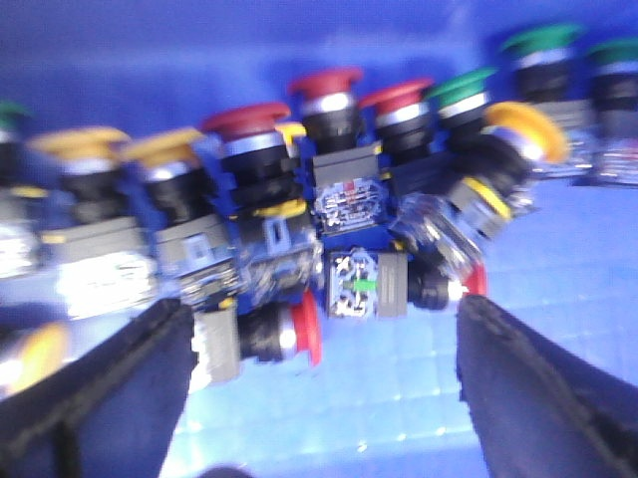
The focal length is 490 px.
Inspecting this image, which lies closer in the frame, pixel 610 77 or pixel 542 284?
pixel 610 77

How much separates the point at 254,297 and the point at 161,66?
0.11 meters

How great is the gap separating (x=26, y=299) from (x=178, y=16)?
13.7cm

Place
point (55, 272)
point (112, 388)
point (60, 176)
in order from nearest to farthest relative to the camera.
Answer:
point (112, 388), point (60, 176), point (55, 272)

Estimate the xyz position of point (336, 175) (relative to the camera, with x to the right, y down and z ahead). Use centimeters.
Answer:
(0.7, -1.9, 21.1)

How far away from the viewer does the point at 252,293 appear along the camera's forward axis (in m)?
0.20

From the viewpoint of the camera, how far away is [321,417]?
25.3cm

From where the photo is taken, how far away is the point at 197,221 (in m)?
0.19

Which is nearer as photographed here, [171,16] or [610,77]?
[171,16]

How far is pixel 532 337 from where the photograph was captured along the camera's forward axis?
8.7cm

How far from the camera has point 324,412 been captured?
254 millimetres

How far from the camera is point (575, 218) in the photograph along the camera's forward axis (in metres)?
0.26

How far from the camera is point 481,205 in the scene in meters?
0.20

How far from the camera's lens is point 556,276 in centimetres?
25.6

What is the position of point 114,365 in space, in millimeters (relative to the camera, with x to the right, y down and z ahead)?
(-32, 23, 78)

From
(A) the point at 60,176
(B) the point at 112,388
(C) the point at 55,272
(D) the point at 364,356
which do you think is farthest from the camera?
(D) the point at 364,356

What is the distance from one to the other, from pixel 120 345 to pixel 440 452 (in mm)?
222

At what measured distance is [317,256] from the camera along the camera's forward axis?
20.7 cm

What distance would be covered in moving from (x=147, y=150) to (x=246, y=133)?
1.54 inches

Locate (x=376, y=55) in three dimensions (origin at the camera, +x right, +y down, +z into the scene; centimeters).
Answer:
(2.6, -7.6, 23.0)

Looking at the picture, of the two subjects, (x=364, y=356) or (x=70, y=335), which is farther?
(x=364, y=356)

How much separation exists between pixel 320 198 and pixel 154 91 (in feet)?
0.29

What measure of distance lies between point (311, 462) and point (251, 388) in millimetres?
49
